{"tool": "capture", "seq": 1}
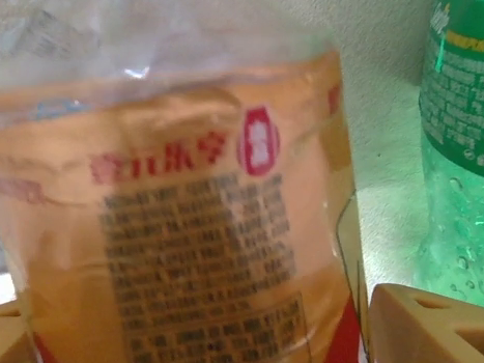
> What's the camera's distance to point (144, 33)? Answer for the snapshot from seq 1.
8.0 centimeters
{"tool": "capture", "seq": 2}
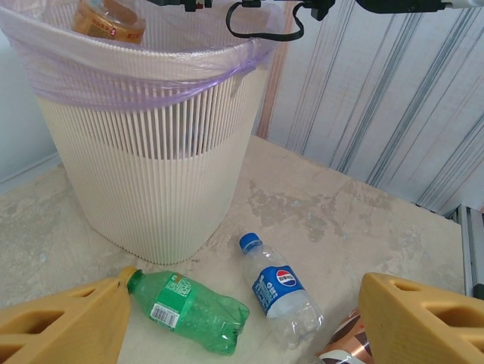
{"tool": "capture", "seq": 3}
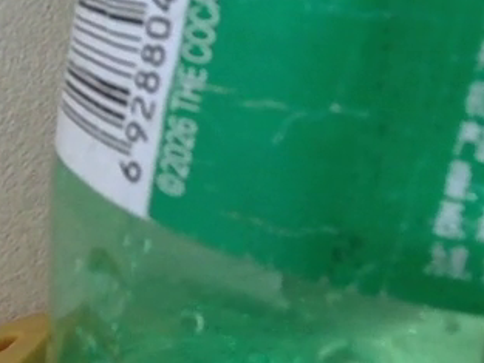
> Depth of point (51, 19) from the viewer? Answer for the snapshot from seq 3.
8.7 centimeters
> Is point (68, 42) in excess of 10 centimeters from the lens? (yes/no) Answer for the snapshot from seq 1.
no
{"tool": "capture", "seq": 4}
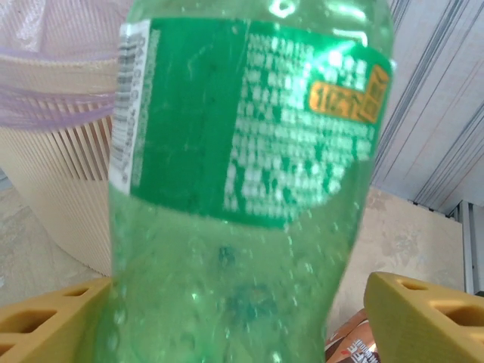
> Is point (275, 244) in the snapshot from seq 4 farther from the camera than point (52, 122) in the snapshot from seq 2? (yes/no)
no
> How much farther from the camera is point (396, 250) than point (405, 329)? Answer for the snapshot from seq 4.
39.9 centimeters
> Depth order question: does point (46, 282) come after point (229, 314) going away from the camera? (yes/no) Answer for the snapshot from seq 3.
yes
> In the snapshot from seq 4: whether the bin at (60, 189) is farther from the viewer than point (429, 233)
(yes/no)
no
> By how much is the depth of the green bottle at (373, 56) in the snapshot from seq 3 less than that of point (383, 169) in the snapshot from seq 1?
6.7 centimeters
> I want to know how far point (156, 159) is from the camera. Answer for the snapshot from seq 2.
28.1 centimeters
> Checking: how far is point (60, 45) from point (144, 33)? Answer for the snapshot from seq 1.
1.8 centimeters
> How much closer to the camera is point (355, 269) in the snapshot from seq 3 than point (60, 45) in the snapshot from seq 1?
2.4 centimeters
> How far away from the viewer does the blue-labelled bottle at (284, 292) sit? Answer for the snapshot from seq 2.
35.3 centimeters
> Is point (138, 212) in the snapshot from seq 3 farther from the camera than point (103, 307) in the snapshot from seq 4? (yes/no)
no
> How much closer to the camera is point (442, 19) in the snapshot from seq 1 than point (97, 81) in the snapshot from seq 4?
10.5 centimeters
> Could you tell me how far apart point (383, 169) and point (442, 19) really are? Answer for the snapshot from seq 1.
4.8 centimeters
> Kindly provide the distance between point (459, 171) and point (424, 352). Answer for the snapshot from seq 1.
3.4 centimeters
